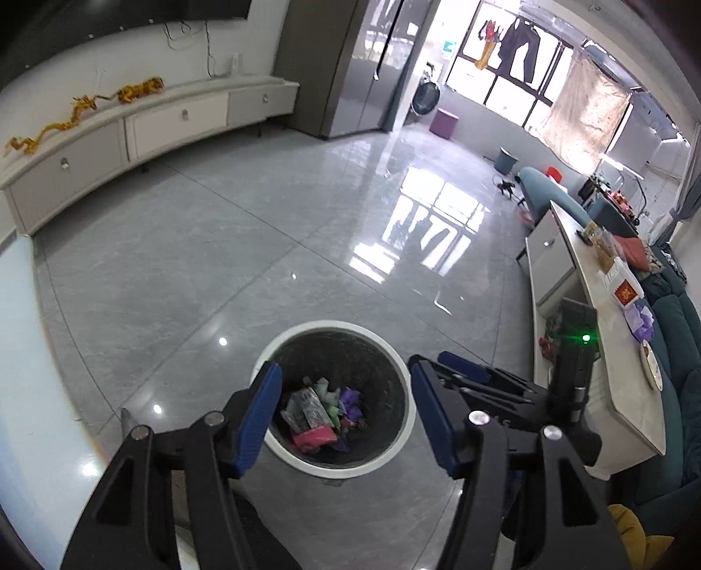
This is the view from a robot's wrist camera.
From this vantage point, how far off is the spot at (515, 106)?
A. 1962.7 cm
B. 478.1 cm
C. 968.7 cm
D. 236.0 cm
D
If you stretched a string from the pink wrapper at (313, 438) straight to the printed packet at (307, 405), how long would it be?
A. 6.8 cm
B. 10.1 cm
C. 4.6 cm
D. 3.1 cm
A
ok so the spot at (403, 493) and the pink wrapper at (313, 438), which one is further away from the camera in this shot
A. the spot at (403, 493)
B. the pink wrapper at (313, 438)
A
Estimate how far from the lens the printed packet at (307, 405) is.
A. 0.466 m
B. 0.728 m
A
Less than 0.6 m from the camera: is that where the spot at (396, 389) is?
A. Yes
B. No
A
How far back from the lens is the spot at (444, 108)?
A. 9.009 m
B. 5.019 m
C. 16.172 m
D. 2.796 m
D
